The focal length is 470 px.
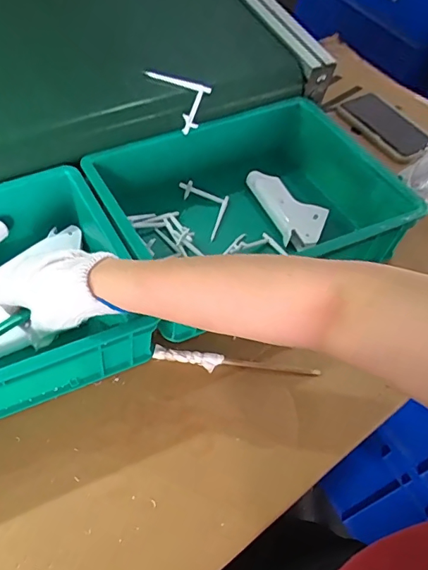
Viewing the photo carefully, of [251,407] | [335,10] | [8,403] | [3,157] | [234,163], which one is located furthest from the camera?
[335,10]

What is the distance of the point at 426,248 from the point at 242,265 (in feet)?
1.467

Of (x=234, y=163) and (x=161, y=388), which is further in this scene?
(x=234, y=163)

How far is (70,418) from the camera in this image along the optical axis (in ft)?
1.510

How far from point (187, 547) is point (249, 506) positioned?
72 mm

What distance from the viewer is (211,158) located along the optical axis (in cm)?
68.8

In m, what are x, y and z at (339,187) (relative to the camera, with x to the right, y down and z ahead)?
(0.165, -0.124, 0.720)

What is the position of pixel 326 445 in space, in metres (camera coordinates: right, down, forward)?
(0.115, 0.167, 0.482)

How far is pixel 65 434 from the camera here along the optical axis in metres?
0.447

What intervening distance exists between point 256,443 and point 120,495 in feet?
0.492

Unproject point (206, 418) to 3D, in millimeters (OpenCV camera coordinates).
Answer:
(-8, 143, 487)

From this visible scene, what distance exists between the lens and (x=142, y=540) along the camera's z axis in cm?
39.3

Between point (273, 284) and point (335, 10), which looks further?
point (335, 10)

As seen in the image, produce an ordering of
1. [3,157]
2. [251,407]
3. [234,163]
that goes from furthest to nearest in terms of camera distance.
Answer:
[234,163], [3,157], [251,407]

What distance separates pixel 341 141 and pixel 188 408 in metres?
0.426

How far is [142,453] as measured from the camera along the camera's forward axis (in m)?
0.454

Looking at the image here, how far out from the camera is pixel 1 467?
1.358 ft

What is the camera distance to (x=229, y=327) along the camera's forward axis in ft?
1.358

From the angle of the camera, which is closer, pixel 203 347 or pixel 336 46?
pixel 203 347

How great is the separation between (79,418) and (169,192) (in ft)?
1.160

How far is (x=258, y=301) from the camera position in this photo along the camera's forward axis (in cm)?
37.9

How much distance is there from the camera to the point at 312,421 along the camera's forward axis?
1.640ft

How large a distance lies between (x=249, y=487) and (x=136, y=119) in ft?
1.540
